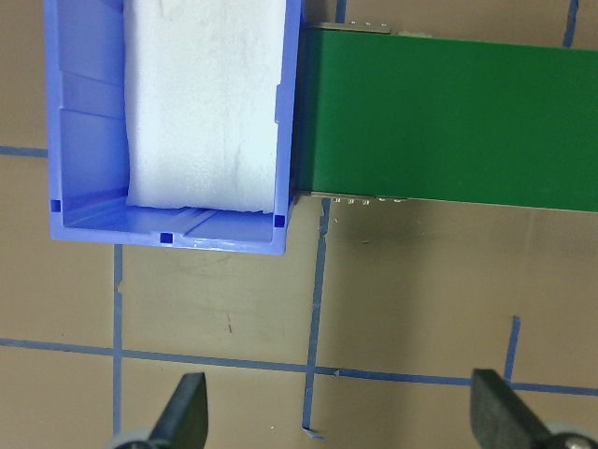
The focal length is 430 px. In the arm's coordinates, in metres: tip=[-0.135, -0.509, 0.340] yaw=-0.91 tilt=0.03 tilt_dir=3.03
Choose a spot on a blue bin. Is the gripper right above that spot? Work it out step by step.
Blue bin: at (88, 149)
Where the gripper would land: (319, 235)
Offset right in the image ≈ -0.211 m
Offset up in the image ≈ 0.100 m
Image right, in the arm's axes = (cos(yaw), sin(yaw)) = (cos(-0.91), sin(-0.91)) = (0.614, -0.790)
Image up, in the arm's axes = (-sin(yaw), cos(yaw)) = (0.790, 0.614)
Move = offset right × image right + offset up × image up = -0.211 × (0.614, -0.790) + 0.100 × (0.790, 0.614) = (-0.051, 0.228) m
Target = tip + move = (-0.135, -0.509) + (-0.051, 0.228) = (-0.186, -0.281) m
Distance to move = √((-0.051)² + 0.228²) = 0.234 m
Lined up (within 0.02 m)? 0.234 ≥ 0.02, so no
